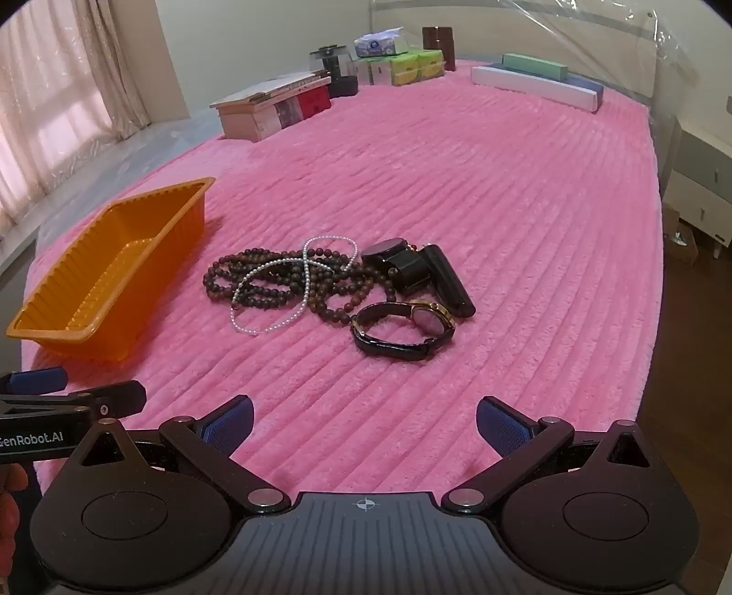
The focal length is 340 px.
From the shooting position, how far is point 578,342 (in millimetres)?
224

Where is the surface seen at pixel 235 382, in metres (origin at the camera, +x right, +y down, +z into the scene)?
(-0.096, 0.050, 0.237)

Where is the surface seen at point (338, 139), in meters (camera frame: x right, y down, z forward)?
(-0.046, -0.305, 0.538)

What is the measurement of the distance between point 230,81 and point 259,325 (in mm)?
1440

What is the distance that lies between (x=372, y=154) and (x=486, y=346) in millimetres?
364

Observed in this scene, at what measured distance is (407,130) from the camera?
0.53 meters

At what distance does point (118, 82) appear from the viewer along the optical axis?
46.14 inches

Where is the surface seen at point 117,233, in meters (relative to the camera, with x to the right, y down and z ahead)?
(-0.364, -0.121, 0.396)

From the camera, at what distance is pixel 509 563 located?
0.04m

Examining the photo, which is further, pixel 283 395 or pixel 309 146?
pixel 309 146

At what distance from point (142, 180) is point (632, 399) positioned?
926mm

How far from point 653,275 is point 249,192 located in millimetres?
512

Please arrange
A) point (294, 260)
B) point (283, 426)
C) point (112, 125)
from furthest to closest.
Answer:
point (112, 125), point (294, 260), point (283, 426)

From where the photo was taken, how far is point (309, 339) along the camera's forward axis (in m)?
0.26

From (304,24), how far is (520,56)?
114.1 cm

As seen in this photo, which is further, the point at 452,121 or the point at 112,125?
the point at 112,125

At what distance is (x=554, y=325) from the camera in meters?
0.24

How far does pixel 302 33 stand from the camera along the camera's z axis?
1253 mm

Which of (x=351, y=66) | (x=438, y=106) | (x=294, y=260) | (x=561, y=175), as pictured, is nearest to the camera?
(x=294, y=260)

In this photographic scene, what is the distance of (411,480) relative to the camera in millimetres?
177

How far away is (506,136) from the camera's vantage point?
48.2 centimetres

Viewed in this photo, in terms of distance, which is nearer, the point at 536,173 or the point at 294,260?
the point at 294,260

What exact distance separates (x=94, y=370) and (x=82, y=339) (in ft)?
0.30
